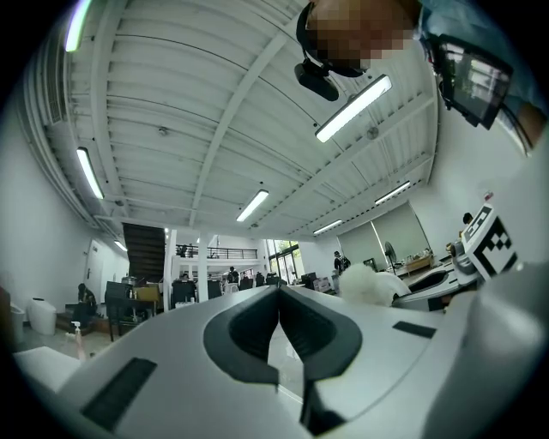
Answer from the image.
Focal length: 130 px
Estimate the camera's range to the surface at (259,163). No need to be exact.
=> About 205 centimetres from the camera.
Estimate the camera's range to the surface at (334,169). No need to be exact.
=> About 216 centimetres from the camera.
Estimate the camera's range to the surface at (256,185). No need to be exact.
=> About 254 centimetres from the camera.
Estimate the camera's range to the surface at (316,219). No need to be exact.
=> About 447 centimetres from the camera.
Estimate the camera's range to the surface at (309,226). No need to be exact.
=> About 488 centimetres from the camera.
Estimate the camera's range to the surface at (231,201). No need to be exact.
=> About 286 centimetres from the camera.
